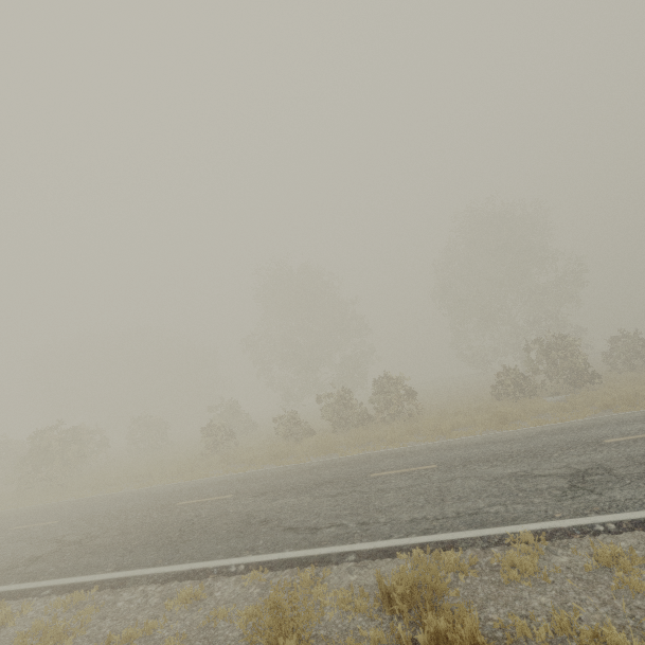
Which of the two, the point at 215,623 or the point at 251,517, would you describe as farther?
the point at 251,517

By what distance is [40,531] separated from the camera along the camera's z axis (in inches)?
401

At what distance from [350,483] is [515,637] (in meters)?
5.70

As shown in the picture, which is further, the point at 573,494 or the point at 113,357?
the point at 113,357

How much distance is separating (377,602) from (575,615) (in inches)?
85.7

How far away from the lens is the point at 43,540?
9207 millimetres

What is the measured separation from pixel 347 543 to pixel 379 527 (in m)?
0.68

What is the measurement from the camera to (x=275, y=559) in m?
5.86

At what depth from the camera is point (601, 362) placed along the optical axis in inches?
1274

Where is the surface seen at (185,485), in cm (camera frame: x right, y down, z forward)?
(-511, 613, 1292)

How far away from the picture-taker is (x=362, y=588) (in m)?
4.62

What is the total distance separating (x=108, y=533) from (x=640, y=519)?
11.0 metres

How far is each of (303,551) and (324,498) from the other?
2.27 m

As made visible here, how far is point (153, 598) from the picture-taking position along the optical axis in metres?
5.64

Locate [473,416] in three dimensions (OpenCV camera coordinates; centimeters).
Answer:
(717, 446, 1591)

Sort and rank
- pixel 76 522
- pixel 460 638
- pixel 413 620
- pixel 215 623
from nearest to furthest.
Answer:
pixel 460 638
pixel 413 620
pixel 215 623
pixel 76 522

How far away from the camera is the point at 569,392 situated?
18.9 m

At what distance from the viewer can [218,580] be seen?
18.9 ft

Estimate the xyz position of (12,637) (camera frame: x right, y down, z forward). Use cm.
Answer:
(-477, 484, 538)

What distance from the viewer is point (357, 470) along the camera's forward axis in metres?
10.0

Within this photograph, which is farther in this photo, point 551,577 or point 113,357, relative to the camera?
point 113,357

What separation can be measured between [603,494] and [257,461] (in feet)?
41.9

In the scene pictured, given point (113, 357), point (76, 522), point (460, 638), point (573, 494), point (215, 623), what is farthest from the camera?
point (113, 357)
